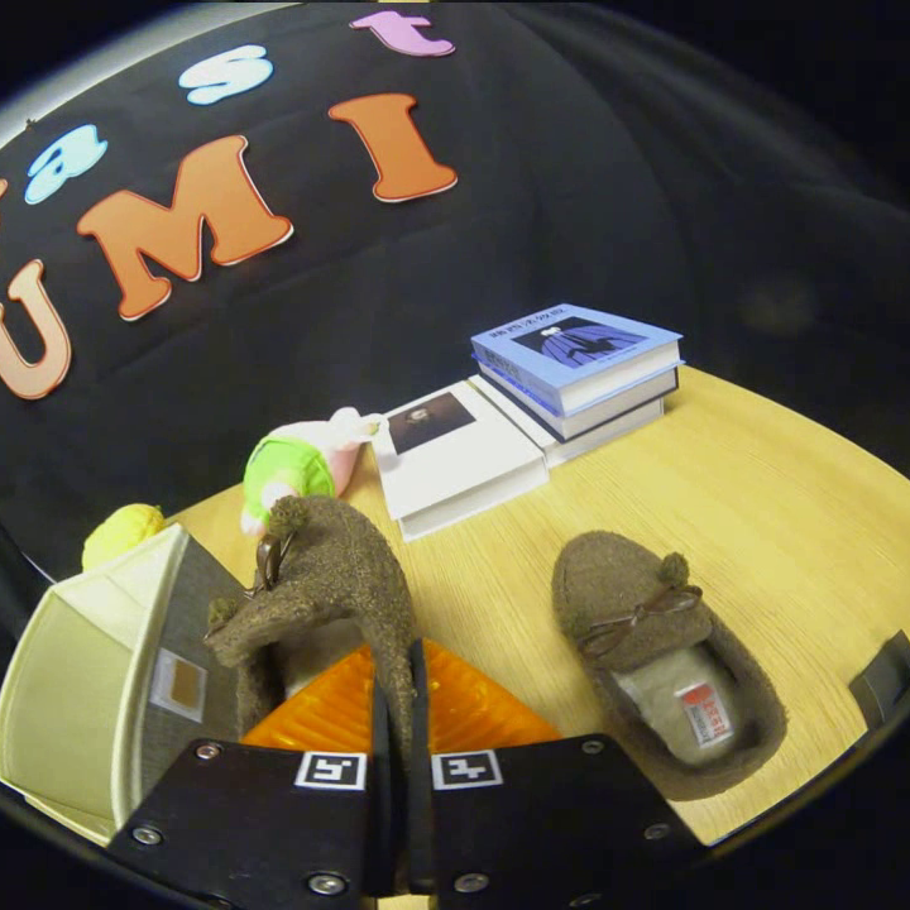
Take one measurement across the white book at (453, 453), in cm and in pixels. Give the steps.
Real span ≈ 16.7 cm
Edge pixels: (382, 483), (516, 427)
Apparent span = √((516 − 382)² + (483 − 427)²) = 145 px
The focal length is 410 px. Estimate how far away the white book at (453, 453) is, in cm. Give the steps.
Distance from the camera = focal length × real span ÷ apparent span = 410 × 16.7 ÷ 145 = 47.2 cm
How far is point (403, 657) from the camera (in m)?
0.119
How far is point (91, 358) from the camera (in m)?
0.616
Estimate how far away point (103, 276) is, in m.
0.537
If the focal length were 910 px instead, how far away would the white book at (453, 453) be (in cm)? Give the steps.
Distance from the camera = focal length × real span ÷ apparent span = 910 × 16.7 ÷ 145 = 104.8 cm
